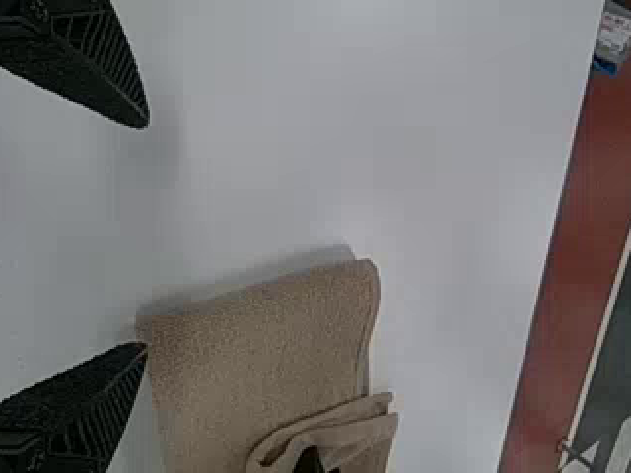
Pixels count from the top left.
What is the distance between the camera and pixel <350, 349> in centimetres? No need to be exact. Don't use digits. thirty-four centimetres
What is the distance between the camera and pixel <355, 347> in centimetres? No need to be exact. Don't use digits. thirty-five centimetres
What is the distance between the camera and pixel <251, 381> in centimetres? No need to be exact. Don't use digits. thirty centimetres
